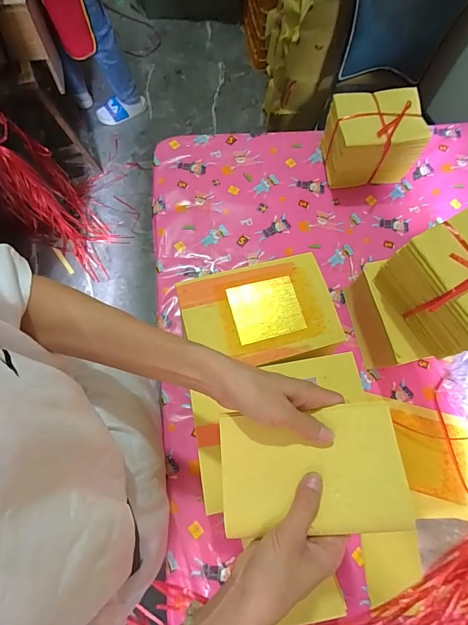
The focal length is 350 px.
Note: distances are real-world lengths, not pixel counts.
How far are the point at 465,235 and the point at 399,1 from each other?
993 mm

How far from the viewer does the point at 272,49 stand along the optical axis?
1584 mm

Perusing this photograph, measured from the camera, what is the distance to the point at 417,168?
0.773m

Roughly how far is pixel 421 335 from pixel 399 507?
1.012 feet

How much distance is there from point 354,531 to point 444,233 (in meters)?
0.369

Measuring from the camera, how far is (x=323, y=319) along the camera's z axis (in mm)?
546

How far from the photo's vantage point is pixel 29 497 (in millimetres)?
220

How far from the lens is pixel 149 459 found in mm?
440

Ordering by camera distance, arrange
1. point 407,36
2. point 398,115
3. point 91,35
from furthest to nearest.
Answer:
1. point 91,35
2. point 407,36
3. point 398,115

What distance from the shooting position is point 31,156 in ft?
3.775

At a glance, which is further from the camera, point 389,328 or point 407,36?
point 407,36

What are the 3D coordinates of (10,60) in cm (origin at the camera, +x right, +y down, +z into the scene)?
(-74.8, -84.1, 117.6)

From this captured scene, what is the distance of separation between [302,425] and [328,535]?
0.319 feet

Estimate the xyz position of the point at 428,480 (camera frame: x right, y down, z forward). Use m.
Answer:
(0.324, 0.281, 0.594)

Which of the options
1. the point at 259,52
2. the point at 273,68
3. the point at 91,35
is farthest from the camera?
the point at 259,52

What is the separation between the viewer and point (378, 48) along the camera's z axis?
117.5 cm

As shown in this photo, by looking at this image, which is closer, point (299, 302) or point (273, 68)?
point (299, 302)

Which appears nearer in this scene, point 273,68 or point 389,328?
point 389,328

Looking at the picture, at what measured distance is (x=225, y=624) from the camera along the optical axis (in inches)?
10.72

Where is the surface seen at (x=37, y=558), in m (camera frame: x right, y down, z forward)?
(-0.113, 0.142, 0.203)

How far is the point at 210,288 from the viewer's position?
0.553 metres

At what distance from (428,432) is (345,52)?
120.8 cm

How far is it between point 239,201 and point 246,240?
0.091 m
